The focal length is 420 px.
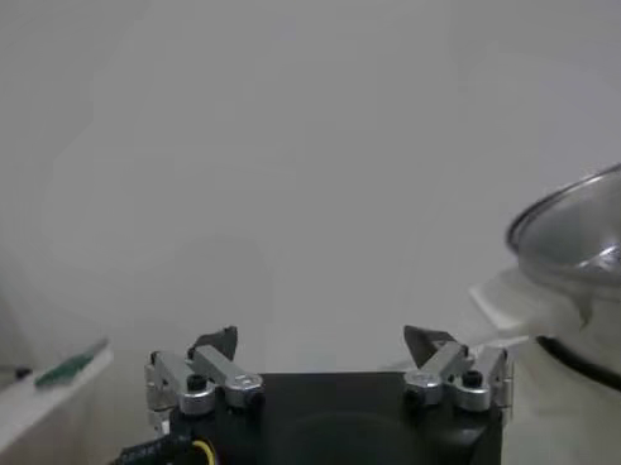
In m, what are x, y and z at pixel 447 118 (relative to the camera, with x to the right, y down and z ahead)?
(0.186, -0.156, 0.573)

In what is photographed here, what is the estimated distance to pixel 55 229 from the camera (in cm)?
67.2

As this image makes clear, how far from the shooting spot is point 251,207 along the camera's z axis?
62.6 cm

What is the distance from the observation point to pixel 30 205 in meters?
0.672

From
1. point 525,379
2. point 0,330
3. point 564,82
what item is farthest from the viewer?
point 0,330

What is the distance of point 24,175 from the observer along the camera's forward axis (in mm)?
667

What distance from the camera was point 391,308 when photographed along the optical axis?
0.622m

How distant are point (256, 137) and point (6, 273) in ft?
1.634

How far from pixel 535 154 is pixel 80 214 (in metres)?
0.689

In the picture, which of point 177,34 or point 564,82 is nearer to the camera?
point 564,82

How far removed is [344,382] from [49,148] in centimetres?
67.9

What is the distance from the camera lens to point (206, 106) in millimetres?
612

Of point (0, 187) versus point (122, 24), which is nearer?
point (122, 24)

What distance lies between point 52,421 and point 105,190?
432mm

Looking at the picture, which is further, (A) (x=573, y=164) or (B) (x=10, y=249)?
(B) (x=10, y=249)

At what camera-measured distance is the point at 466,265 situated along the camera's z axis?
0.601m

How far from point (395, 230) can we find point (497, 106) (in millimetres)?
214

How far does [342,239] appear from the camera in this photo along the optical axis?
61.6 cm

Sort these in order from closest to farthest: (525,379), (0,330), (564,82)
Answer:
(525,379) < (564,82) < (0,330)

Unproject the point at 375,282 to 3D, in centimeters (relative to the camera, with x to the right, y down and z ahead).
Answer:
(9.5, 7.4, 61.9)

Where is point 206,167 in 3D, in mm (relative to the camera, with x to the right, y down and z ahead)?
(-157, -98, 626)

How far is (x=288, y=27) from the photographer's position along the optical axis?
579 millimetres

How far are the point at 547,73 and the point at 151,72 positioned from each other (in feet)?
1.815
